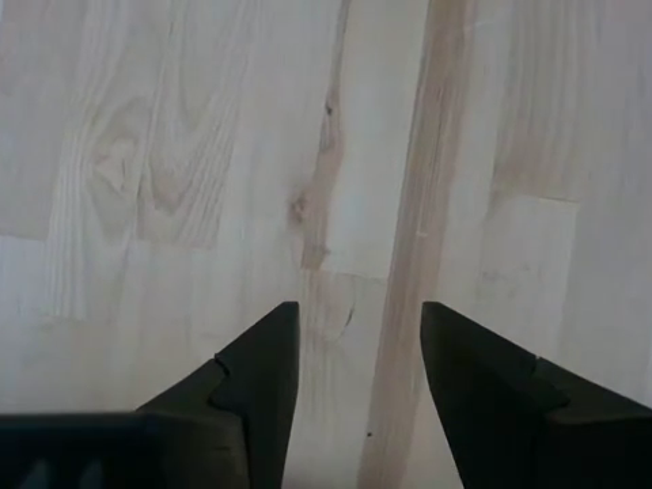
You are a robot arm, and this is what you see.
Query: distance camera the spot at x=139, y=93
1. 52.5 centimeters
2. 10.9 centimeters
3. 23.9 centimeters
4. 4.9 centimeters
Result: 3. 23.9 centimeters
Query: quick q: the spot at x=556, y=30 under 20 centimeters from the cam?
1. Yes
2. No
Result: 2. No
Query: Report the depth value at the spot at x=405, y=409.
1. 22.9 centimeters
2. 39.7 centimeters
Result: 1. 22.9 centimeters
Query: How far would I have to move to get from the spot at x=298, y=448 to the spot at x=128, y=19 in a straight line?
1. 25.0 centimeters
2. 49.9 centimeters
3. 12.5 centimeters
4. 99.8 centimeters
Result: 1. 25.0 centimeters
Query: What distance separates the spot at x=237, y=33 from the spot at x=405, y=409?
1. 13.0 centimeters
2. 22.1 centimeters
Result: 2. 22.1 centimeters
